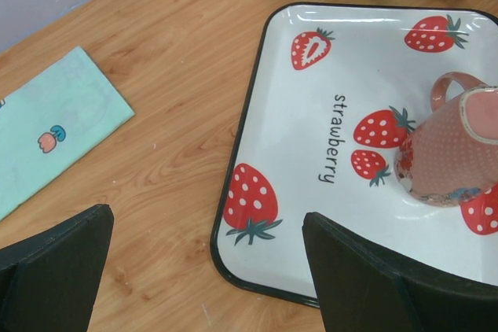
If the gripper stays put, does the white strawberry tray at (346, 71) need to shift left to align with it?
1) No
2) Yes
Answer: 2)
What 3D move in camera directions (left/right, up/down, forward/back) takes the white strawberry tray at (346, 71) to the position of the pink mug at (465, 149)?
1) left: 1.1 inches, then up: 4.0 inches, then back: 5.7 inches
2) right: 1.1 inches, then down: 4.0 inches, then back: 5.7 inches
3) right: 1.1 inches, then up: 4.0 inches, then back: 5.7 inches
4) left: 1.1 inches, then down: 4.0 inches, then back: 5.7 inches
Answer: 2)
